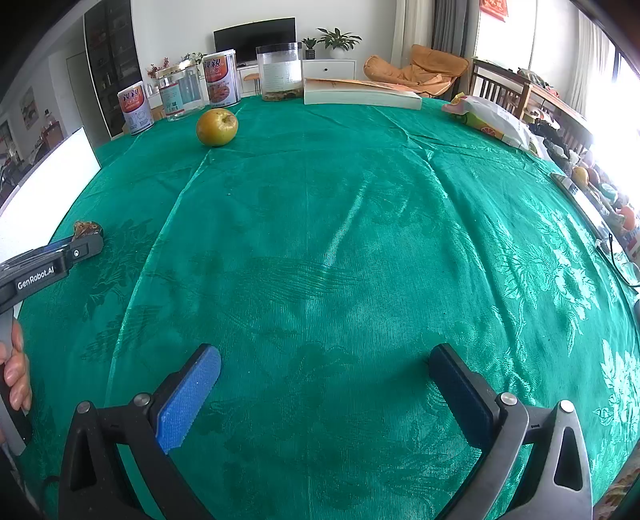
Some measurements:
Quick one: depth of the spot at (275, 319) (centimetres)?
around 12.2 cm

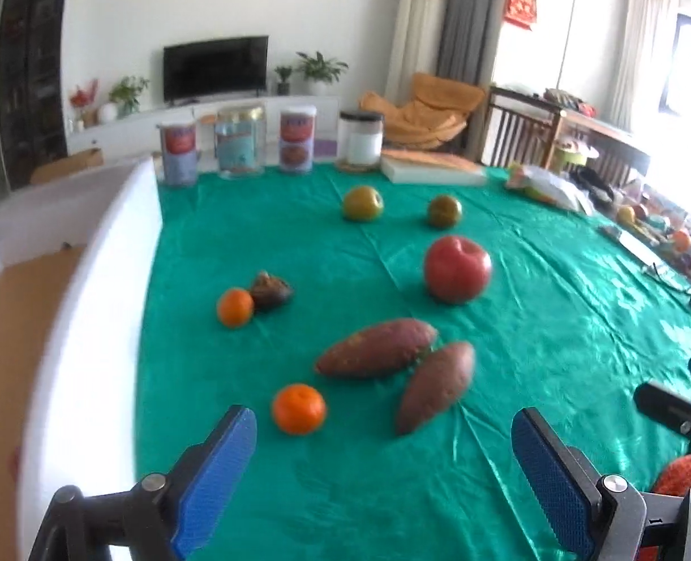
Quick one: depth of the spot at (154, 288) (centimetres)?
around 32.9 cm

